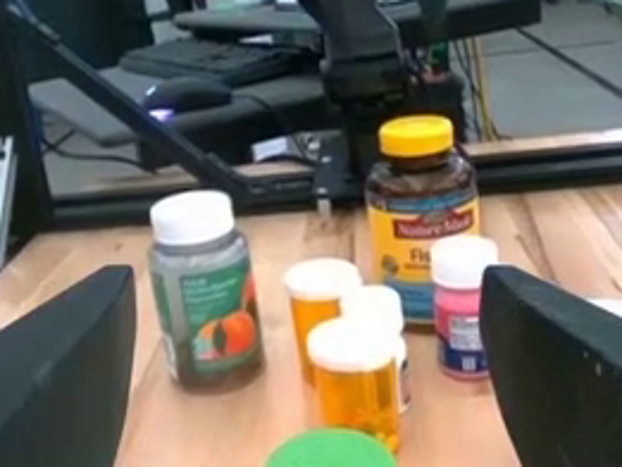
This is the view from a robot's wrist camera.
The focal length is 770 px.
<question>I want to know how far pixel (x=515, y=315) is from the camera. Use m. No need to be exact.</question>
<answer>Pixel (x=515, y=315) sits about 0.10 m away.</answer>
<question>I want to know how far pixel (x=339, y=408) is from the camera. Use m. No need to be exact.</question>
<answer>Pixel (x=339, y=408) sits about 0.40 m away.</answer>
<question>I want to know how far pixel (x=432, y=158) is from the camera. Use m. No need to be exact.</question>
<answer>Pixel (x=432, y=158) sits about 0.49 m away.</answer>
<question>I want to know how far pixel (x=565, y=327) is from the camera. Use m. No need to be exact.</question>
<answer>Pixel (x=565, y=327) sits about 0.09 m away.</answer>
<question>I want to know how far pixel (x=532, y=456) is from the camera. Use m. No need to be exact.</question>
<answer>Pixel (x=532, y=456) sits about 0.10 m away.</answer>
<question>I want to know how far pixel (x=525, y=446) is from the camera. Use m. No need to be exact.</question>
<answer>Pixel (x=525, y=446) sits about 0.10 m away.</answer>
